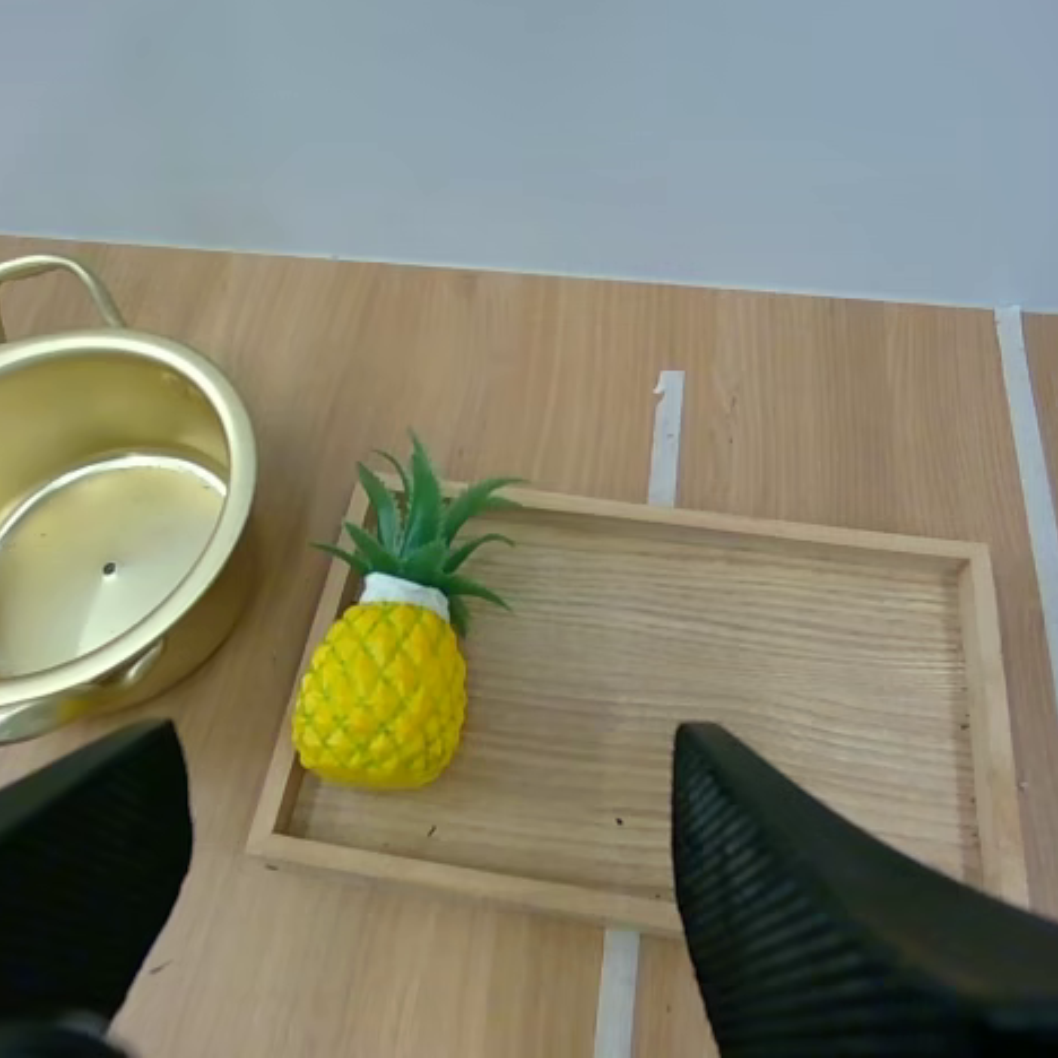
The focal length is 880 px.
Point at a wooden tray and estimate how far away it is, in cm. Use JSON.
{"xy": [772, 674], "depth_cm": 34.0}
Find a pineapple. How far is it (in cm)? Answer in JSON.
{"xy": [380, 679], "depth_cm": 28.6}
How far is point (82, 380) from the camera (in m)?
0.377
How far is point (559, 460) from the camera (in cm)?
40.5
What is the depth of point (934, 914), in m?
0.066
